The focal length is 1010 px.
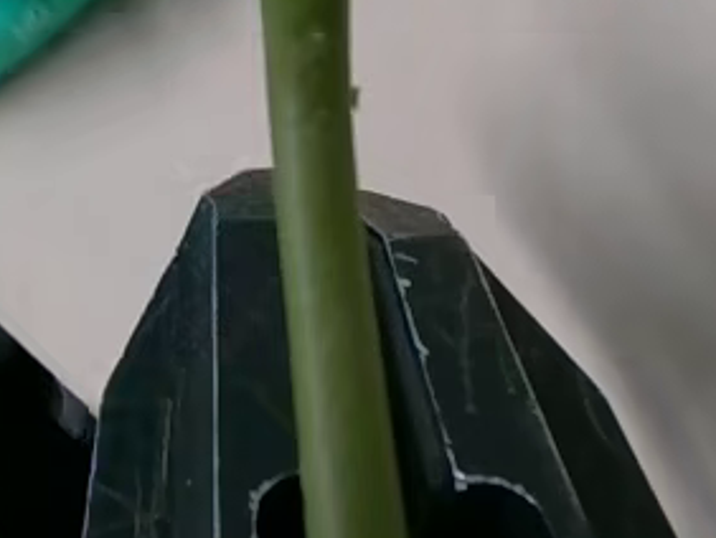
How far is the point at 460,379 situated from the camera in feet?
0.217

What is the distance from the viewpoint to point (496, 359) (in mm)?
68

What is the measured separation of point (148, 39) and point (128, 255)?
37 mm

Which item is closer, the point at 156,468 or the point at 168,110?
the point at 156,468

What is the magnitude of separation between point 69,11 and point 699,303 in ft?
0.342

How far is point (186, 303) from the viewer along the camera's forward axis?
6.9 centimetres

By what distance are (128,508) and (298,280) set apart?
1.7 centimetres

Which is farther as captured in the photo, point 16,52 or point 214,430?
point 16,52

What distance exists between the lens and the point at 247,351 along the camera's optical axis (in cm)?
6.5

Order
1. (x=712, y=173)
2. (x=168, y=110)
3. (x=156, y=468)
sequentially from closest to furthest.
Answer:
1. (x=156, y=468)
2. (x=712, y=173)
3. (x=168, y=110)

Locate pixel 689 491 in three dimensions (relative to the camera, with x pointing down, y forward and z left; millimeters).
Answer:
(25, 123, -37)

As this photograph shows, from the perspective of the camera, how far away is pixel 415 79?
13.7 centimetres

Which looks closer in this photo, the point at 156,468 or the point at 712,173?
the point at 156,468

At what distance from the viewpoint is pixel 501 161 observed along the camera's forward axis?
131 millimetres

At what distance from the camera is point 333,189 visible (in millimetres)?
64

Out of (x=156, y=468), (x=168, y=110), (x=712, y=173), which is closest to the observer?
(x=156, y=468)

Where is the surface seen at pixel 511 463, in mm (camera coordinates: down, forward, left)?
(11, 63, -9)

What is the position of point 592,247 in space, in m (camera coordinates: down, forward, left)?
(-0.003, 0.126, -0.028)

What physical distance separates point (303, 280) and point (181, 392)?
0.011 meters

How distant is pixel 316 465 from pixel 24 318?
14.6 centimetres

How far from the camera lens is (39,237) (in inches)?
7.29

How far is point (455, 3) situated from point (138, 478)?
0.090 meters

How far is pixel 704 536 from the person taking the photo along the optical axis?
0.402ft
